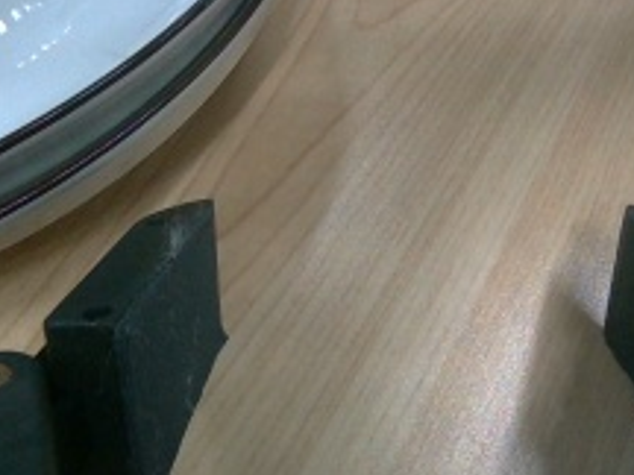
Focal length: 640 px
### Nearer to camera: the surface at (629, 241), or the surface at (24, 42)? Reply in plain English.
Of the surface at (629, 241) and the surface at (24, 42), nearest the camera position is the surface at (629, 241).

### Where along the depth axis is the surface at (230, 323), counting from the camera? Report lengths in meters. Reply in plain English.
The depth of the surface at (230, 323) is 0.107 metres.

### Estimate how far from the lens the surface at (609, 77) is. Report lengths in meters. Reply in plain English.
In camera coordinates, the surface at (609, 77) has a depth of 0.127 metres.

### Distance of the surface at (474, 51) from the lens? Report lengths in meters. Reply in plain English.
The camera is separated from the surface at (474, 51) by 0.132 metres.

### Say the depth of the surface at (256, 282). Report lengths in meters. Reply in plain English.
From where the picture was taken, the surface at (256, 282) is about 0.110 metres away.

